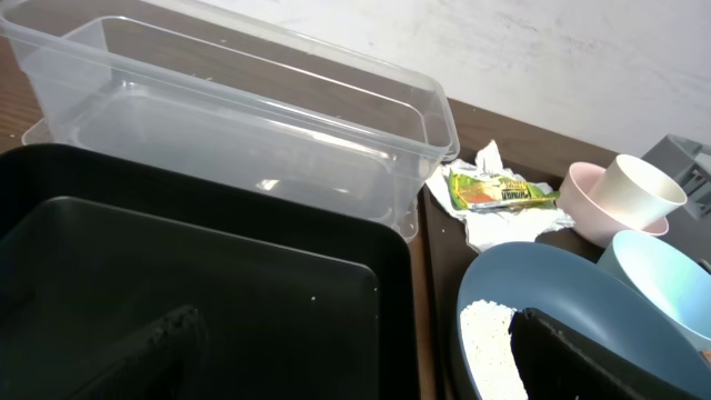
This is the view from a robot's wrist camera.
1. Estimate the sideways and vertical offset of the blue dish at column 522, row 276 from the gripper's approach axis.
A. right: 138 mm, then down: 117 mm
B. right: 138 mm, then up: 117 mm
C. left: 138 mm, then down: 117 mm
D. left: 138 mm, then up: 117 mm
A
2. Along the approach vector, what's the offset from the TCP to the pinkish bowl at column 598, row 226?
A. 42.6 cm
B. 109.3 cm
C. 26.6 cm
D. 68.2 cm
C
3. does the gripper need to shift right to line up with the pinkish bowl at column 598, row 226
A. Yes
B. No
A
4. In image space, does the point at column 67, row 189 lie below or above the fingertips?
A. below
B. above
B
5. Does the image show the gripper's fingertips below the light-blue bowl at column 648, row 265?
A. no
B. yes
B
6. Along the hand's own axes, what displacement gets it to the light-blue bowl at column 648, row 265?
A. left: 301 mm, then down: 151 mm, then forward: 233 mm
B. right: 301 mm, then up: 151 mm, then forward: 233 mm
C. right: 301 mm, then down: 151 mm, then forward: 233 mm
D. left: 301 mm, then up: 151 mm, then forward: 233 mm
C
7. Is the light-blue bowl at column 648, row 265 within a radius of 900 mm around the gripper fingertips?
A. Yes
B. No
A
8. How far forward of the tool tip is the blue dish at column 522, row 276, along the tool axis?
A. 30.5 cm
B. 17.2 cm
B
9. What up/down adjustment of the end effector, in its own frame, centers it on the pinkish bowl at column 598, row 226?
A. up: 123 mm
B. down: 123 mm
B
